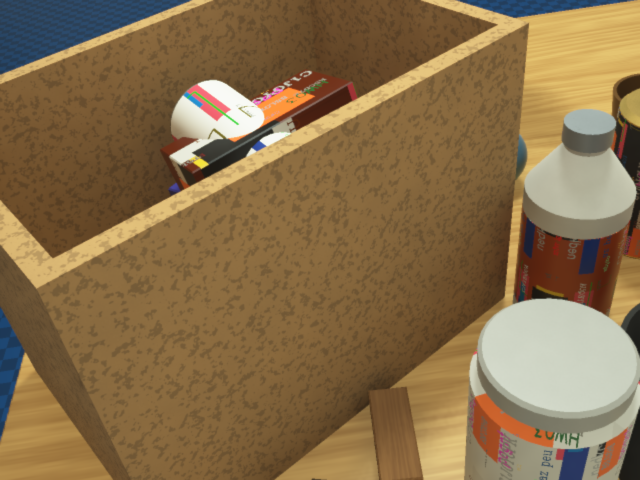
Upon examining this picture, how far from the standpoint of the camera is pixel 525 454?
0.330 metres

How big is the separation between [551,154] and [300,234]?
192 mm

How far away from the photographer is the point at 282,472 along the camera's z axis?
45.0cm

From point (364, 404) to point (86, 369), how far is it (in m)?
0.223

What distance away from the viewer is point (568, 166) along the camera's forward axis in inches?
17.30

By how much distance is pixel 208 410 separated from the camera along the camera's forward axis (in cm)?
37.4

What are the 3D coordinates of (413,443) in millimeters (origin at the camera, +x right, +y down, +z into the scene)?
(57, 124, 437)

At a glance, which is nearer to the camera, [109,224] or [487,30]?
[487,30]

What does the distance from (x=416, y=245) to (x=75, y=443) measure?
0.266 m

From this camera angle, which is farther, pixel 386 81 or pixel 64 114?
pixel 386 81

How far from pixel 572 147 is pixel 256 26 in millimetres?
237

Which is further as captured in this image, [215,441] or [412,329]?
[412,329]

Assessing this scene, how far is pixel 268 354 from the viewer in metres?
0.387

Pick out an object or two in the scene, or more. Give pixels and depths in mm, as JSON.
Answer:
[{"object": "bottle", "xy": [575, 217], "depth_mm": 439}]

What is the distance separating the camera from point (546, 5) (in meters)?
3.095

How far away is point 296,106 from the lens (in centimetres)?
44.0

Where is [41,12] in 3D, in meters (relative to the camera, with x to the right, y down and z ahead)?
(-1.423, -1.163, 3.652)

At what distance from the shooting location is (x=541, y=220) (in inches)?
17.96
